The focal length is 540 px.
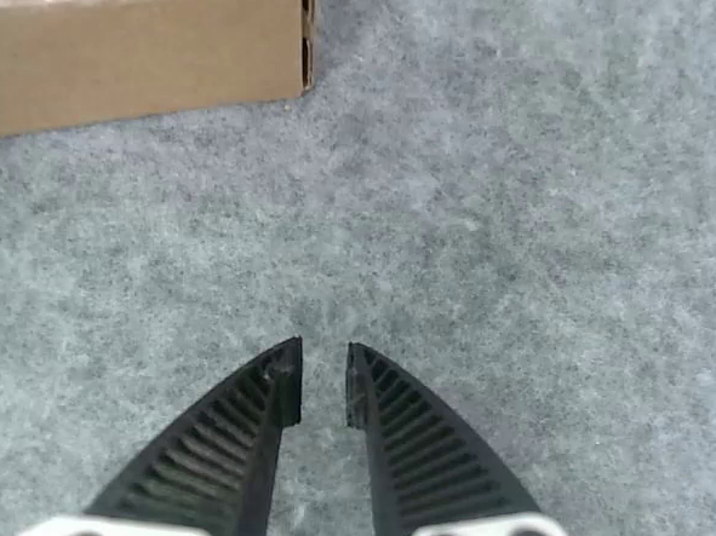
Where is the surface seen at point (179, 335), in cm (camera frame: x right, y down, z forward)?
(-4.6, 1.8, 14.3)

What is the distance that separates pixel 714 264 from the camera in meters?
0.157

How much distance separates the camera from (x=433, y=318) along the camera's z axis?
0.148m

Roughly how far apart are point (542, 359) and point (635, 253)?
42 mm

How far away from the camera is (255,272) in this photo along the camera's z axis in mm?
147

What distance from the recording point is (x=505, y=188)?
15.6 centimetres

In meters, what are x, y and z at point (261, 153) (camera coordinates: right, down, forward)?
(-0.027, -0.032, 0.153)

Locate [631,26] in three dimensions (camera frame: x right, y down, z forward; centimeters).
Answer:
(8.4, -7.4, 16.8)

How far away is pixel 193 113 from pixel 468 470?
0.119m

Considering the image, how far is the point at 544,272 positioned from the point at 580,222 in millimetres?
19

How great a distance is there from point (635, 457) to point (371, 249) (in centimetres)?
9.0

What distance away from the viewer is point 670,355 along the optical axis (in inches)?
5.96

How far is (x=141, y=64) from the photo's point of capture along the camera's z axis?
0.440ft

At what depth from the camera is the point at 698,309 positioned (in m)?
0.154

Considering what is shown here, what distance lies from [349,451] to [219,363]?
0.041 metres

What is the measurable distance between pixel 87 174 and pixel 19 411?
63 millimetres

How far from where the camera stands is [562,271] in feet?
0.501

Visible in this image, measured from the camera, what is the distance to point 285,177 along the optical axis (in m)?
0.152
